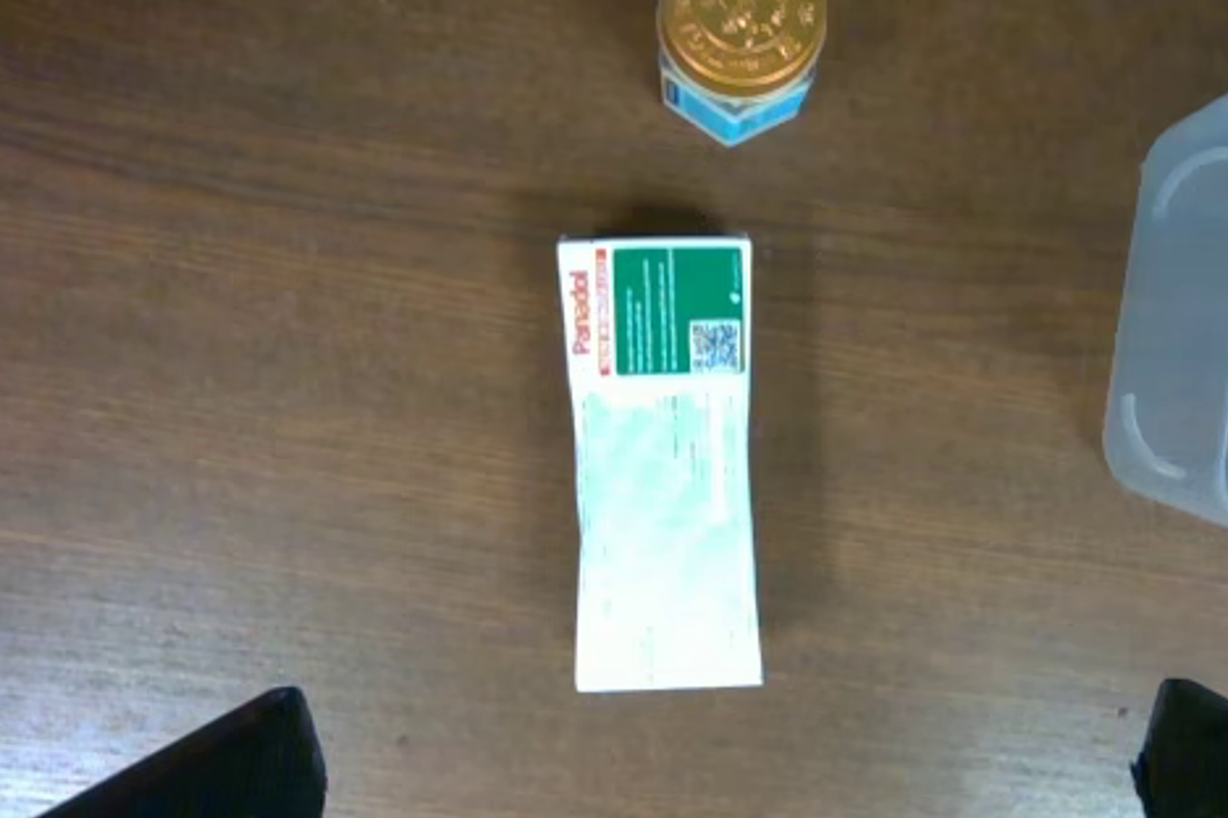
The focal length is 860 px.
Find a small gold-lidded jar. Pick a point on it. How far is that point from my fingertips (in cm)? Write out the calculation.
Where the fingertips would meet: at (731, 731), depth ~ 9.5 cm
Small gold-lidded jar: at (741, 17), depth ~ 19.8 cm
Ahead = object depth - fingertip depth = 19.8 - 9.5 = 10.3 cm
Right of the fingertips ~ 0.1 cm
Down from the fingertips ~ -13.0 cm
Total distance = sqrt(ahead**2 + right**2 + down**2) = sqrt(10.3**2 + 0.1**2 + (-13.0)**2) = 16.6 cm
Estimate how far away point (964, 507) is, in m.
0.262
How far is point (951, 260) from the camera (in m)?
0.256
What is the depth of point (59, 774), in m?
0.251
